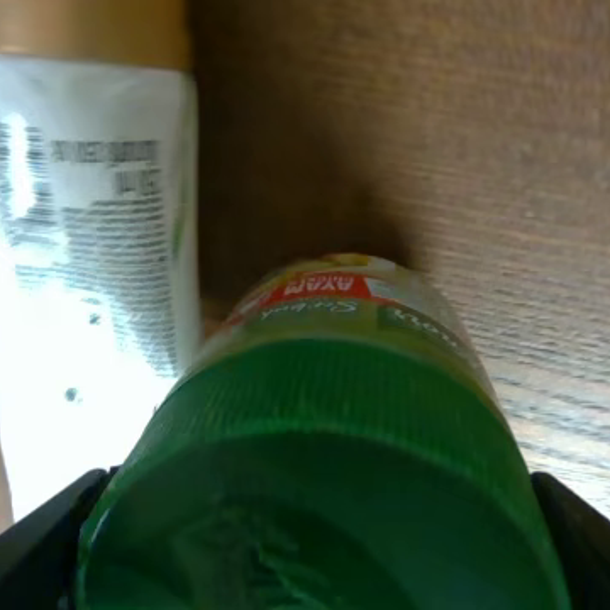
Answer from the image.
Distance, please: fingertips to the green-lidded jar located at (319, 490).
A. 0.7 in
B. 1.2 in

B. 1.2 in

